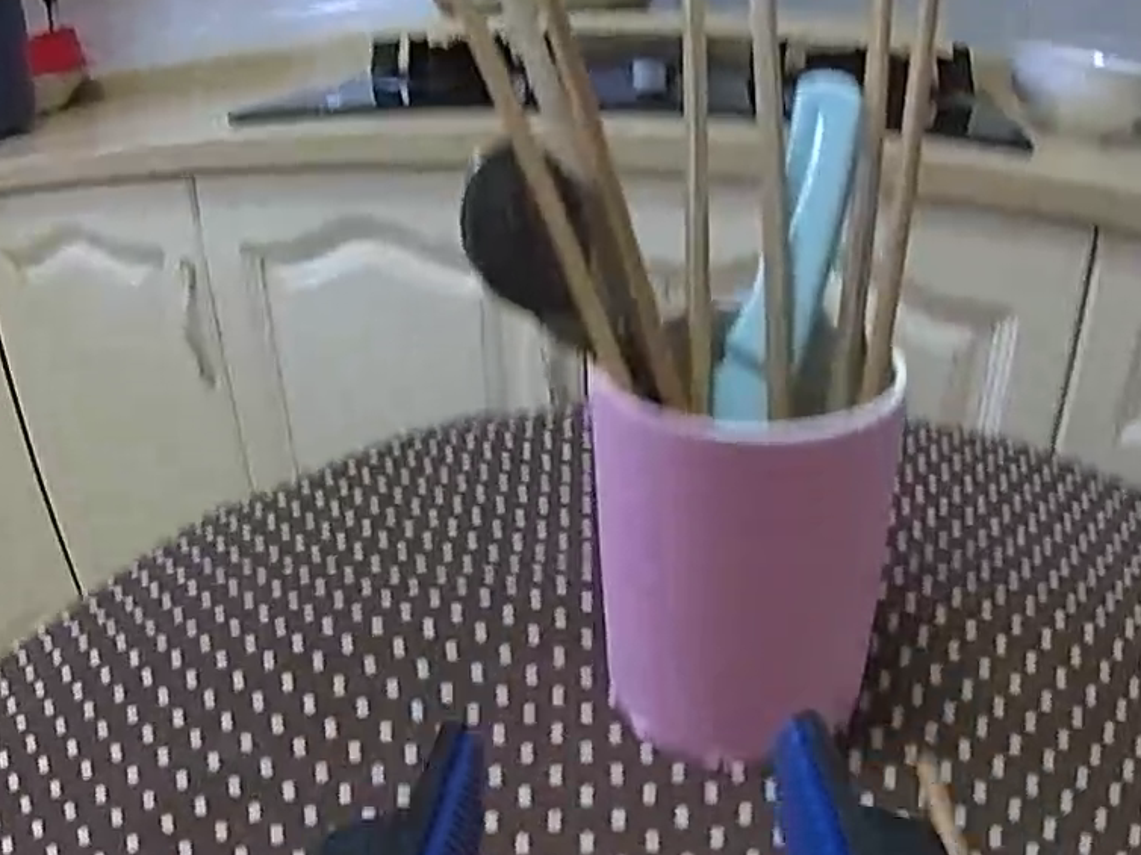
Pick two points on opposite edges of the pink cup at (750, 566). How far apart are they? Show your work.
Physical size ≈ 7.6 cm
Edge pixels: (600, 575), (884, 559)
Apparent size = sqrt((884 - 600)^2 + (575 - 559)^2) = 284 px
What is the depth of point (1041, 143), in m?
0.716
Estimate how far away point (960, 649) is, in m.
0.300
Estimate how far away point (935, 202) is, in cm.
64.5
